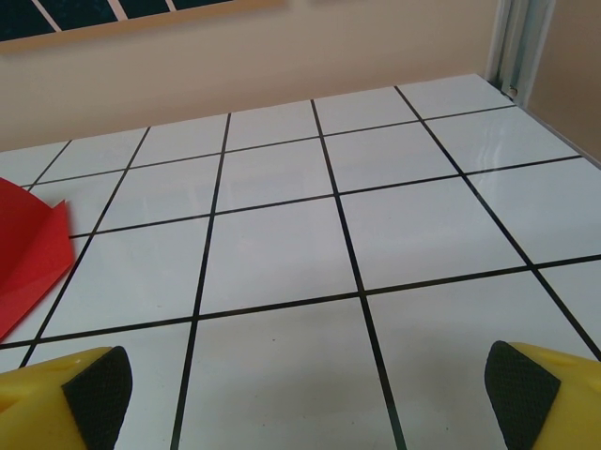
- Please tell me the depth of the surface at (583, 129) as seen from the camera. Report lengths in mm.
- 348 mm.
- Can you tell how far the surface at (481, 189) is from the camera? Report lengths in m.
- 0.274 m.
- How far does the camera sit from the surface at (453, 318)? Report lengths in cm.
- 19.7 cm.
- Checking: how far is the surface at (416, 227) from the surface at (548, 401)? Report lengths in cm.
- 18.8 cm.
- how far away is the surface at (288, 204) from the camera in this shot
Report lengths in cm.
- 29.2 cm.
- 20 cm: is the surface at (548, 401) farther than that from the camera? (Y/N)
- N.
